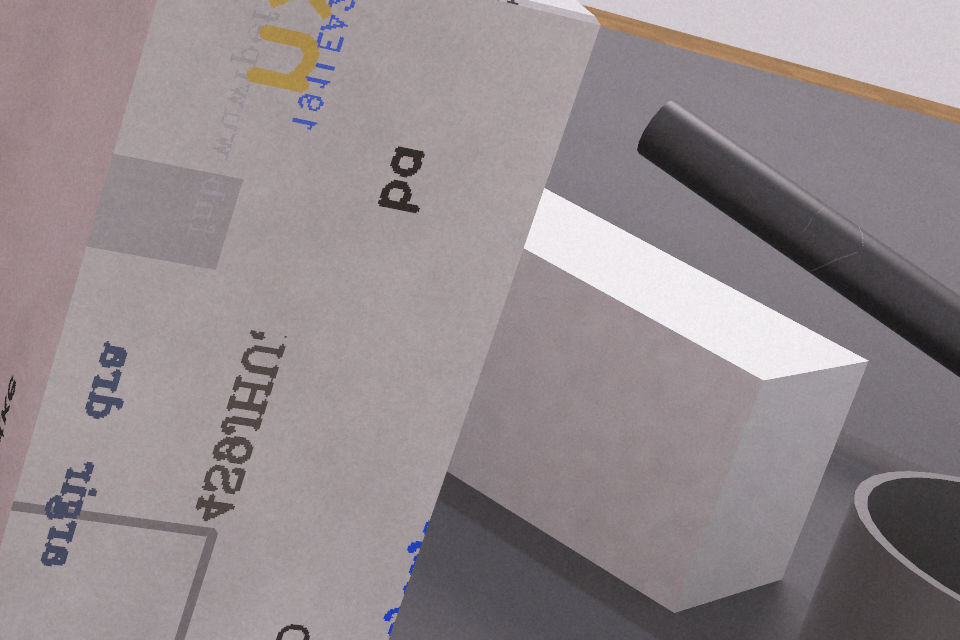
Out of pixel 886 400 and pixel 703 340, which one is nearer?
pixel 703 340

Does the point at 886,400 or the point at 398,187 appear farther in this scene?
the point at 886,400

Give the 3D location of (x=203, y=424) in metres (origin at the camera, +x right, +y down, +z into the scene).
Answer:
(-0.037, 0.014, 0.340)

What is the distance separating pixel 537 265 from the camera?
0.68 meters

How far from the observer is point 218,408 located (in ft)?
1.11

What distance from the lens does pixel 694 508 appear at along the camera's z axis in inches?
25.96

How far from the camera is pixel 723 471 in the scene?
65.3cm

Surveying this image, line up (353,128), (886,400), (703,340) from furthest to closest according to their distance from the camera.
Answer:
(886,400) → (703,340) → (353,128)

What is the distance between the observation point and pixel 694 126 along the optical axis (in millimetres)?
858

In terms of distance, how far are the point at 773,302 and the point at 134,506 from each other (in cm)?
64.7

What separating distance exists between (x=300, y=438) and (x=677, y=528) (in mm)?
329

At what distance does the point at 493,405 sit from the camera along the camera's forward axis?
695mm

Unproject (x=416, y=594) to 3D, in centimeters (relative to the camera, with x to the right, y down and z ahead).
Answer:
(-1.6, 6.7, 62.6)

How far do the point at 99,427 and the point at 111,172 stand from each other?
0.117 ft

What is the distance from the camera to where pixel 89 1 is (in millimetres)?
341

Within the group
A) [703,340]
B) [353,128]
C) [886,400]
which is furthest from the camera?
[886,400]

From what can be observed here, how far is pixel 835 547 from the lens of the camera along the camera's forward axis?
1.819 feet

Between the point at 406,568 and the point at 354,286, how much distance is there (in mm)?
45

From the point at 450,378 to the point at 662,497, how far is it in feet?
1.06

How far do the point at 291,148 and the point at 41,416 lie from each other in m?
0.05

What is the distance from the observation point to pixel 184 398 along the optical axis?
33.7cm

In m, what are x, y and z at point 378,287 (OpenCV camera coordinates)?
(-0.014, -0.004, 0.340)

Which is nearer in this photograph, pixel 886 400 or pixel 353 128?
pixel 353 128
